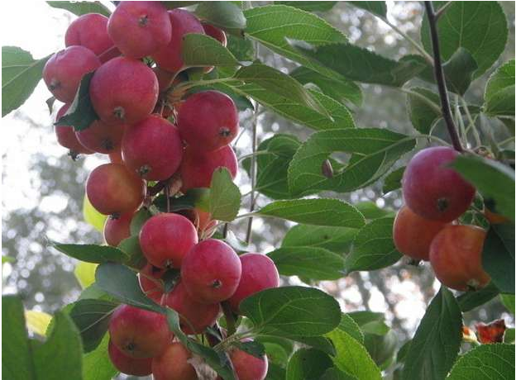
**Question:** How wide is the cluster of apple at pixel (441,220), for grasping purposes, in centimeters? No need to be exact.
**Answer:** The cluster of apple at pixel (441,220): about 5 cm.

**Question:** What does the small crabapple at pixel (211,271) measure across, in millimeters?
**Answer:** I'd say 32 mm.

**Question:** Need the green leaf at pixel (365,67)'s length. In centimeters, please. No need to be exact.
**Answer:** Around 7 cm, longest side.

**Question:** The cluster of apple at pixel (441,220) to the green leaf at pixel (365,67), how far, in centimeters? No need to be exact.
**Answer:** 9 cm or so.

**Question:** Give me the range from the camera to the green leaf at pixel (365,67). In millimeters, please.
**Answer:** Somewhere near 546 mm.

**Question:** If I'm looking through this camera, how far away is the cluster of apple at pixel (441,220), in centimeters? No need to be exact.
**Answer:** 56 cm, roughly.

